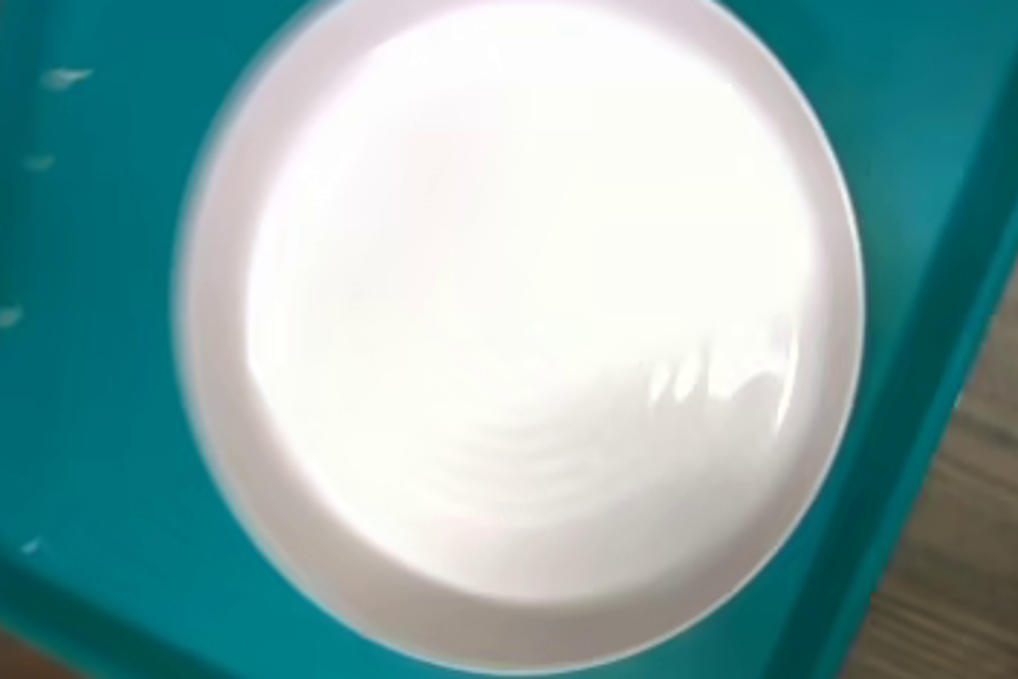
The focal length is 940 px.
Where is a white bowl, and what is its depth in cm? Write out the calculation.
Pixel: (519, 278)
Opposite edges: (177, 309), (863, 309)
Apparent span = 863 − 177 = 686 px
True span ≈ 19.6 cm
Distance from the camera = focal length × true span / apparent span = 940 × 19.6 / 686 = 26.9 cm
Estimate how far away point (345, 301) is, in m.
0.270
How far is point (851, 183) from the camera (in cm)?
23.4
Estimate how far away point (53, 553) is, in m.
0.316
